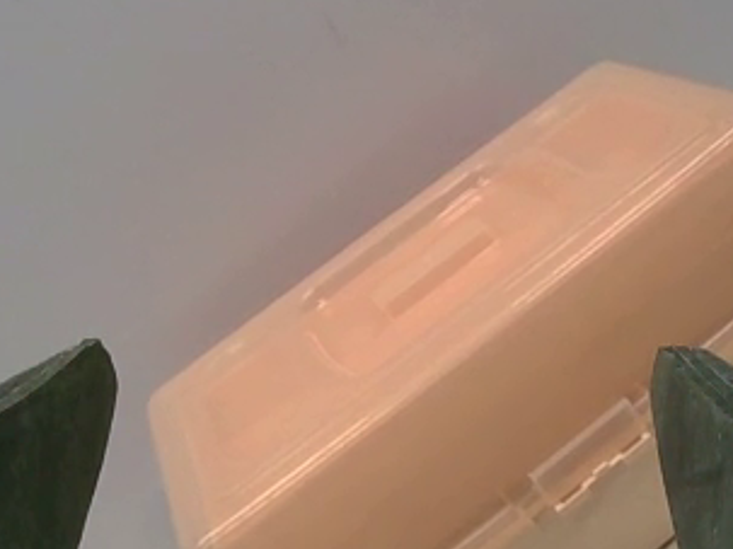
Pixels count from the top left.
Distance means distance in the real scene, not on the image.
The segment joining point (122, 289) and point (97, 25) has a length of 17.5 centimeters.
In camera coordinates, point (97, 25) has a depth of 60.0 centimeters.
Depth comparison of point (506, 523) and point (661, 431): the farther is point (506, 523).
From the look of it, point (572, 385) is 51.2 centimeters from the camera.
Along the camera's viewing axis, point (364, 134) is 68.8 centimeters out.
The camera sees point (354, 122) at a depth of 68.3 centimeters.
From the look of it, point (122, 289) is 65.6 centimeters from the camera.
